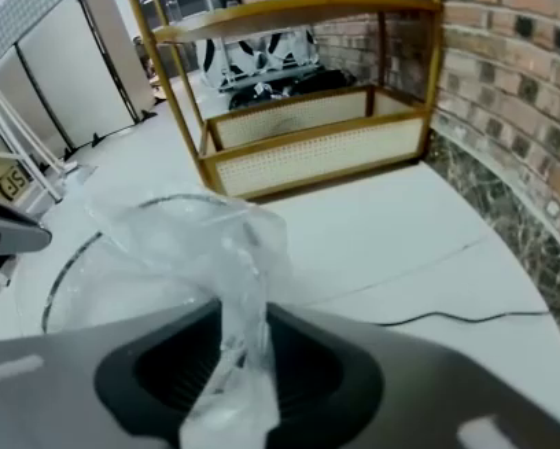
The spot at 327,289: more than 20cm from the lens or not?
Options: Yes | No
Yes
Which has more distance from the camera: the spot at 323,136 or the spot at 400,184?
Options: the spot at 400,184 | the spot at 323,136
the spot at 400,184
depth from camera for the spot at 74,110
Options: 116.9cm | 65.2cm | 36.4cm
116.9cm
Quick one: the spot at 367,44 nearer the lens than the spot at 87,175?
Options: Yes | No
Yes
